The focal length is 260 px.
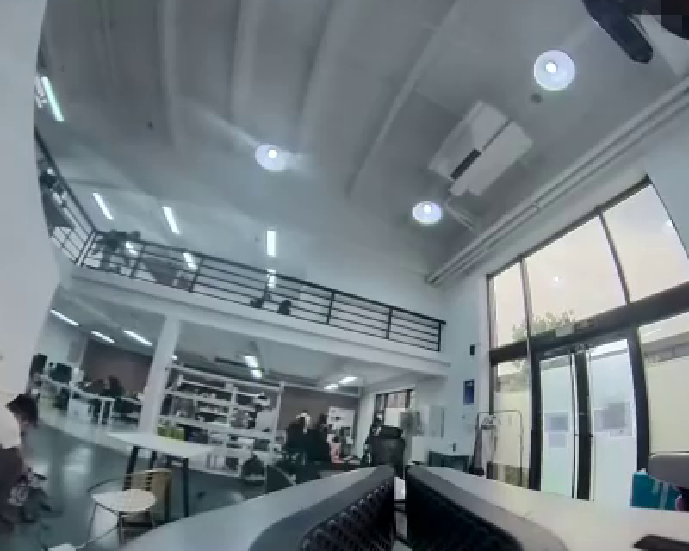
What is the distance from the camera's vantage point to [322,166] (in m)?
5.314

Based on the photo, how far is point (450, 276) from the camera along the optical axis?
5.406 metres

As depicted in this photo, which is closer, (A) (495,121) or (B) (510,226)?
(A) (495,121)

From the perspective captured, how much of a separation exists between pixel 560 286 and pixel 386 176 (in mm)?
3760

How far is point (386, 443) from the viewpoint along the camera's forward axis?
110.33 inches

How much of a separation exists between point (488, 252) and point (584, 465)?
3976mm

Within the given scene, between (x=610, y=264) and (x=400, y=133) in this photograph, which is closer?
(x=610, y=264)

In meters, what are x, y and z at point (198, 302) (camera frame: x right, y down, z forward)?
(-2.417, 0.360, 4.176)

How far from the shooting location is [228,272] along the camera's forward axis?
4.670 metres

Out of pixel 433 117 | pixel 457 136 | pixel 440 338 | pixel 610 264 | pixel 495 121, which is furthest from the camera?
pixel 440 338

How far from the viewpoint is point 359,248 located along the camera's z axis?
5.652 m

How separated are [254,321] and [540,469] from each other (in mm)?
4975

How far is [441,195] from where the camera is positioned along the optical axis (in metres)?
5.075

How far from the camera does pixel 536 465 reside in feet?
7.451

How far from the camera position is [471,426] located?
343.1 centimetres

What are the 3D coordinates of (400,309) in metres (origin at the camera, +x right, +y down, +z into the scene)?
(1.122, 0.664, 5.140)

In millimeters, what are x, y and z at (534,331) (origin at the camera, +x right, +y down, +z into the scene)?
(2928, 763, 3274)

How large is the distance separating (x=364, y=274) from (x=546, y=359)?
375.3 cm

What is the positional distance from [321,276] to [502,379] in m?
3.864

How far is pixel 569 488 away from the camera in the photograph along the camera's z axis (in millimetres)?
1735

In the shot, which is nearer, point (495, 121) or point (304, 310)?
point (495, 121)

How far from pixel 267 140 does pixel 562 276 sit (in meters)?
5.698

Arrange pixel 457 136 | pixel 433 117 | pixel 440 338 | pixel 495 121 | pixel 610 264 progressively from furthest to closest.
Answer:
pixel 440 338 > pixel 433 117 > pixel 457 136 > pixel 495 121 > pixel 610 264
